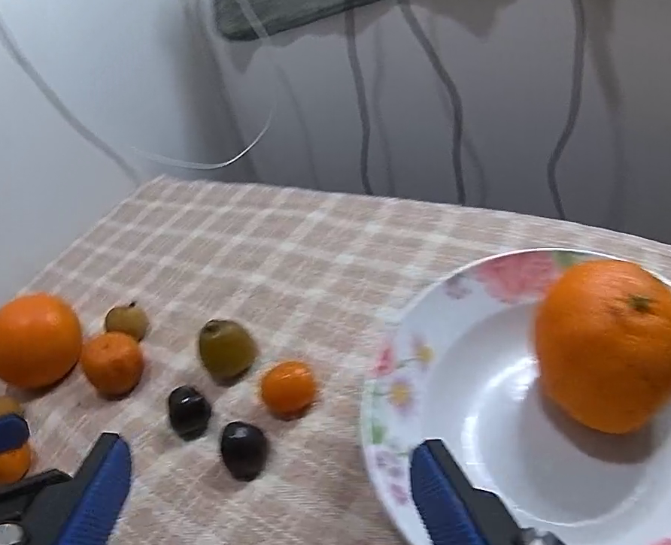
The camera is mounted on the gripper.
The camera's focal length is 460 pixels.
Q: Can you tell how far the plate at (x=483, y=412) is from the camera? Reply in plain English.
A: Its depth is about 19.3 cm.
Q: Could you tell me how far apart the plate at (x=483, y=412) and the orange at (x=610, y=343) really are? Reply in plain English.
A: ~6.9 cm
Q: Between the surface at (x=497, y=147) and the surface at (x=70, y=123), how far is it? Reply in plain English.
A: approx 45.5 cm
Q: Does the surface at (x=90, y=434) lie farther from the camera than the orange at (x=610, y=343)?
A: yes
Q: Now determine: the surface at (x=70, y=123) or the surface at (x=101, y=513), which is farther from the camera? Reply in plain English.
A: It's the surface at (x=70, y=123).
Q: camera distance: the surface at (x=497, y=147) less than the surface at (x=414, y=416)?
A: no
Q: need distance the surface at (x=101, y=513) to the surface at (x=48, y=37)
Reply in plain English.
A: Estimated: 48.6 cm.
Q: How far is the surface at (x=510, y=410) away from the surface at (x=414, y=416)? Reply in plain English.
A: Approximately 4.8 cm.
